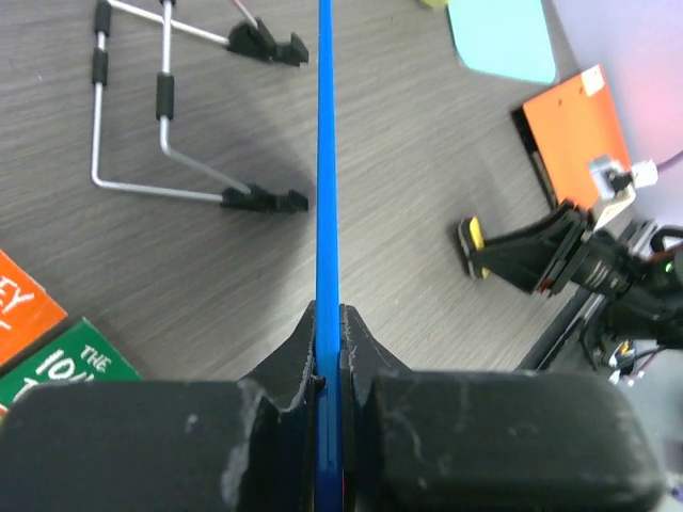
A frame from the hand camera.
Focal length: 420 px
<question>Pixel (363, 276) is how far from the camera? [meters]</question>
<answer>about 0.430 meters</answer>
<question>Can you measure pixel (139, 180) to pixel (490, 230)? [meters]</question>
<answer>about 0.423 meters</answer>
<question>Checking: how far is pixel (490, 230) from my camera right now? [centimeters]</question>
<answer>about 55.5 centimeters</answer>
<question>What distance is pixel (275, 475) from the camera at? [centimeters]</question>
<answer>about 5.0 centimeters</answer>
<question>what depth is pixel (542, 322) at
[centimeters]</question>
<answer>about 59.0 centimeters</answer>
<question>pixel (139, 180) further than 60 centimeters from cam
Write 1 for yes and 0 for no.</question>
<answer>0</answer>
